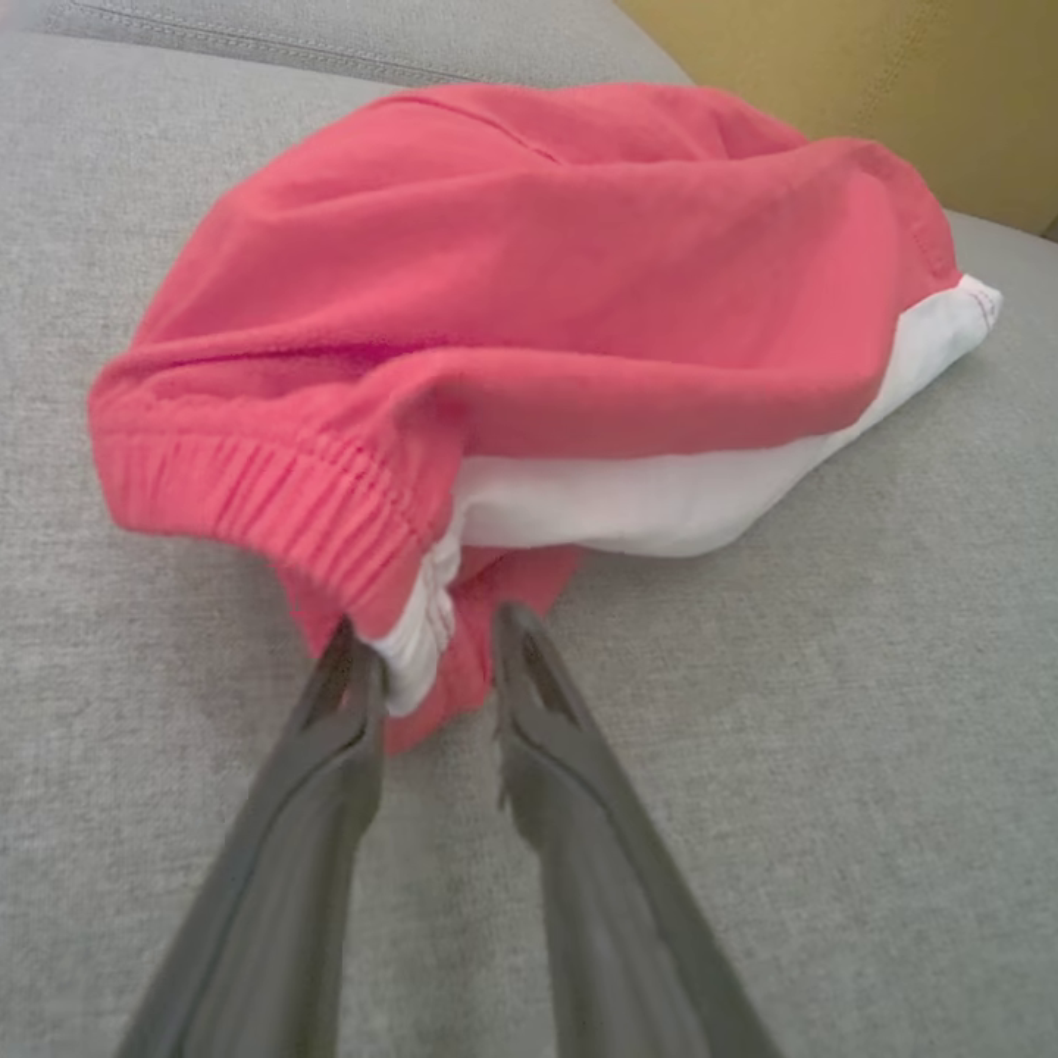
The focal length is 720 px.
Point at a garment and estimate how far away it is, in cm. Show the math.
Position in the image: (554, 296)
Opposite edges: (356, 111), (658, 556)
Size in the image = √((658 − 356)² + (556 − 111)²) = 538 px
Real size ≈ 10.2 cm
Depth = focal length × real size ÷ size in the image = 720 × 10.2 ÷ 538 = 13.7 cm
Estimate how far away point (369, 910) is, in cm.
11.2
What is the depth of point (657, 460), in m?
0.137
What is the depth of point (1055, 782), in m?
0.161
